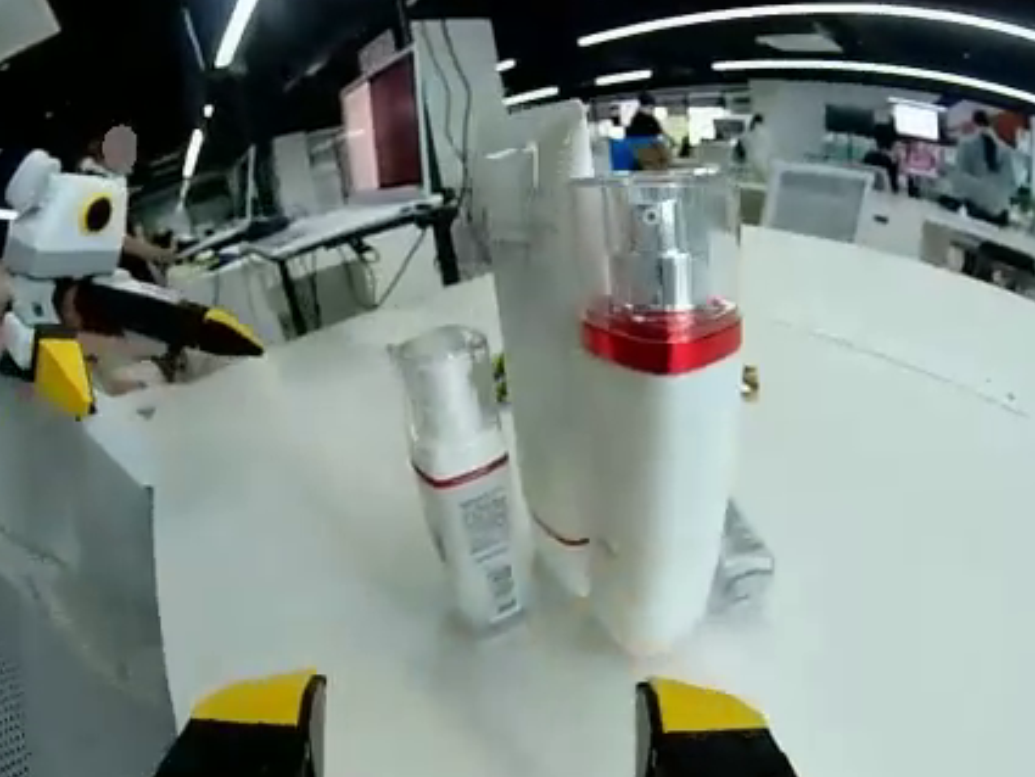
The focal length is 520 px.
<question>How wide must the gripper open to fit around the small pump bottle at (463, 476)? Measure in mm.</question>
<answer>approximately 32 mm</answer>
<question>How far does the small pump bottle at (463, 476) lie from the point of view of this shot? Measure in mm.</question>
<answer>approximately 162 mm</answer>
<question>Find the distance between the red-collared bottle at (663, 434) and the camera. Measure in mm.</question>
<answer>approximately 127 mm</answer>
